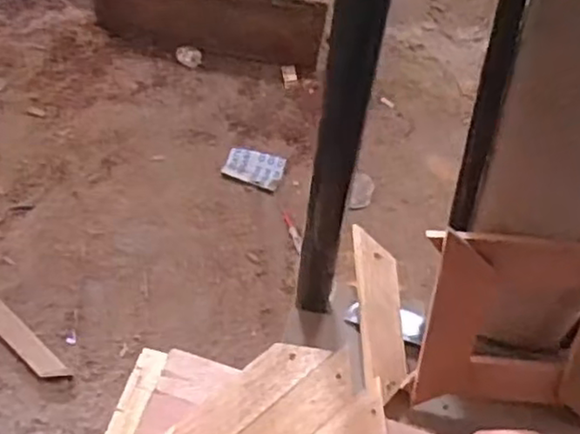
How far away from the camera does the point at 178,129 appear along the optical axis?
123.6 cm

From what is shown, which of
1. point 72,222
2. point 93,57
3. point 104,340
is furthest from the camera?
point 93,57

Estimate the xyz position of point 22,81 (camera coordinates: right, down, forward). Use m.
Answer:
(-0.492, -0.249, 1.245)

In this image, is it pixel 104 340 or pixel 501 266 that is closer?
pixel 501 266

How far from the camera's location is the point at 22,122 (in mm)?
1211

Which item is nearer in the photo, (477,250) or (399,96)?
(477,250)

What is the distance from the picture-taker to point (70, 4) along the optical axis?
4.510ft

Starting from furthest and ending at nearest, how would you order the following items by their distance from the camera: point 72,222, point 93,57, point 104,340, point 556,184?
1. point 93,57
2. point 72,222
3. point 104,340
4. point 556,184

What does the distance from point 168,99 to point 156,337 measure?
0.467 meters

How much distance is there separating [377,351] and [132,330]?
548 mm

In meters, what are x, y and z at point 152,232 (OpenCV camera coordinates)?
(-0.226, 0.026, 1.117)

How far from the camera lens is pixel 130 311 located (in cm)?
104.6

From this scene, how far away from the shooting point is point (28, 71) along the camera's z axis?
1254mm

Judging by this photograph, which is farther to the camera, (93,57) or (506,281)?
(93,57)

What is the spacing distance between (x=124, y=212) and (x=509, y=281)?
767mm

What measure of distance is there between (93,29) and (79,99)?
0.164m

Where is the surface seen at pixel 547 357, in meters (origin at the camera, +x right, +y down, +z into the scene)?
(0.216, 0.118, 0.576)

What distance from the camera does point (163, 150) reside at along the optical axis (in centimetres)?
120.5

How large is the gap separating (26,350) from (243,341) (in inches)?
12.61

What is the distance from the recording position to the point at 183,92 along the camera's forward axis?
1279 millimetres

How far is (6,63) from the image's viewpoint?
125.6 cm

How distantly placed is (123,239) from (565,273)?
0.769 meters

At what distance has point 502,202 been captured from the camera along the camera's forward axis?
1.590 feet
